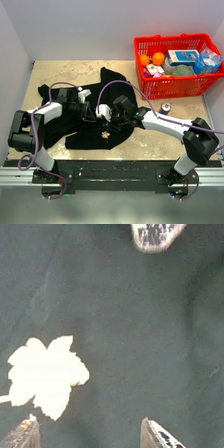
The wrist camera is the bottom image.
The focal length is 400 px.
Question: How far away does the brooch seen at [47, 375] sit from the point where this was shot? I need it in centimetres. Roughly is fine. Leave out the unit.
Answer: 22

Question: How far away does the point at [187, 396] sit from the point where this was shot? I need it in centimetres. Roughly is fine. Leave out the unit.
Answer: 23

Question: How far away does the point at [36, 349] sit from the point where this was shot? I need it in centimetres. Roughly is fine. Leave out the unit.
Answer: 22

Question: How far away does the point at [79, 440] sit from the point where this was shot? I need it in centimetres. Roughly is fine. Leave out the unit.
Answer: 22

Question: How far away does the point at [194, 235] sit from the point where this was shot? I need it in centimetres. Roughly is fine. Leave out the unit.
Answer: 22

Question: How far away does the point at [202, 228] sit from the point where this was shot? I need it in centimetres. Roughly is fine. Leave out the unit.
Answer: 22

